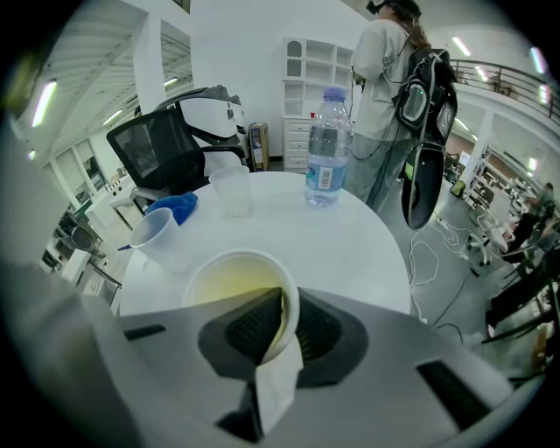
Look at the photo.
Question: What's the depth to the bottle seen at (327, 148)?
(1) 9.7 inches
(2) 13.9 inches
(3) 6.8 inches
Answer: (3)

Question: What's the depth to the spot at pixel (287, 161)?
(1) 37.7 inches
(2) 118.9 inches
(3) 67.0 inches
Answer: (3)

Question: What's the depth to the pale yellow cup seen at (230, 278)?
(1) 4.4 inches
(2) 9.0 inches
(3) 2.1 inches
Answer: (1)

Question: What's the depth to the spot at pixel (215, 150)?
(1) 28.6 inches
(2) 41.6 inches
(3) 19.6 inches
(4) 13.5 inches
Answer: (1)

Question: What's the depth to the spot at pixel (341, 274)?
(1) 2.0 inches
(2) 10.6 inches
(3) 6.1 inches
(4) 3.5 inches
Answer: (3)

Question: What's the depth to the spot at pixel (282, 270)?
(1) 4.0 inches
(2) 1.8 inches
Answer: (1)

